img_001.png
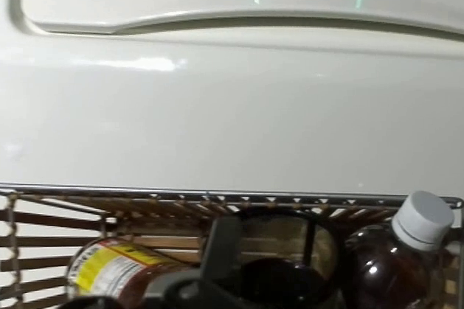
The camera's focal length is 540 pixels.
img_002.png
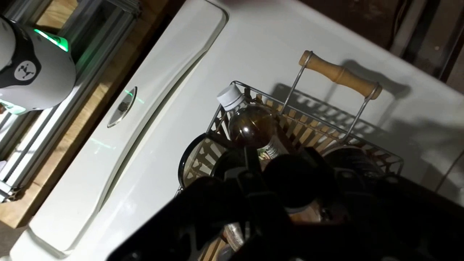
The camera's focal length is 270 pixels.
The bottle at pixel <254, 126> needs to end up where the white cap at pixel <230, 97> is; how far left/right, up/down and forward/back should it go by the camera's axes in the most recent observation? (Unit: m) left by 0.029 m / up by 0.036 m / back by 0.006 m
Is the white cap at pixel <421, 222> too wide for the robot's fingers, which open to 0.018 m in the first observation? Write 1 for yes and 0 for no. 1
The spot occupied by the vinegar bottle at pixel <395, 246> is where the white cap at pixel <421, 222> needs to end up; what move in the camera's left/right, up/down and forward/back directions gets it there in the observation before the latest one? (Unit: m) left by 0.011 m / down by 0.017 m / forward by 0.021 m
